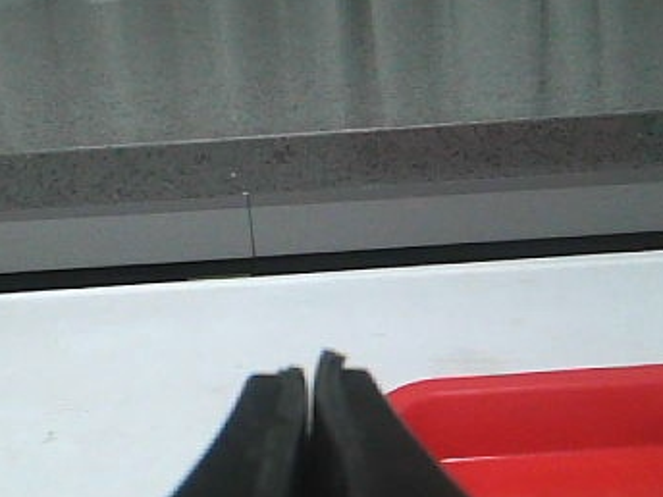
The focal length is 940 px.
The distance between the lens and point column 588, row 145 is 61 centimeters.
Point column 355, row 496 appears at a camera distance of 9 centimeters.
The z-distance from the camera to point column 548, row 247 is 65 centimeters.
